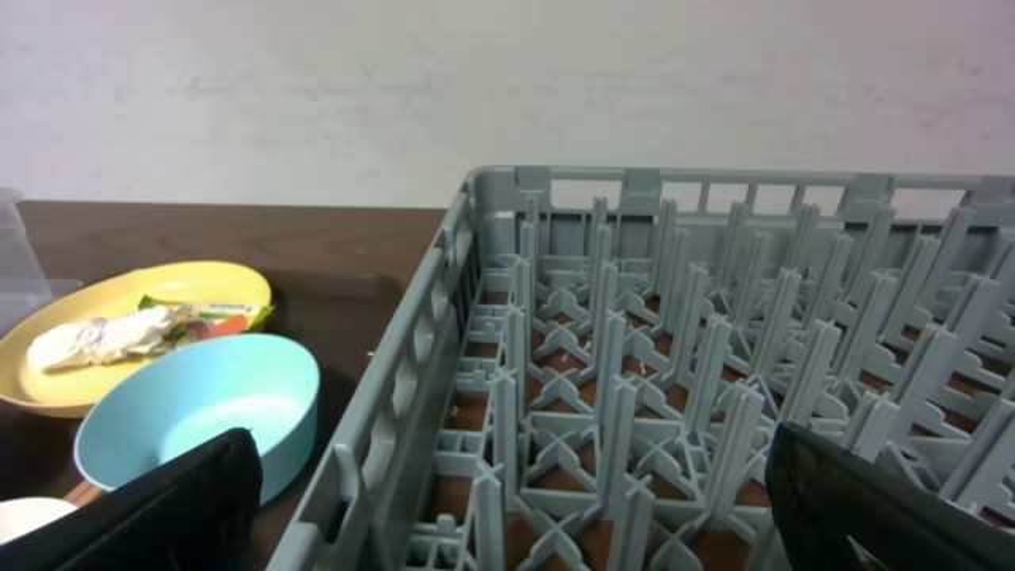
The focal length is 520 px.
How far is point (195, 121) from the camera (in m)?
0.597
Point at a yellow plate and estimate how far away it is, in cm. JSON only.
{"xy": [61, 394], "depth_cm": 34.8}
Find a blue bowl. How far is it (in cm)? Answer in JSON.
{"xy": [238, 381], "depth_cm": 32.6}
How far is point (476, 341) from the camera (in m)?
0.386
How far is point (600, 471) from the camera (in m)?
0.253
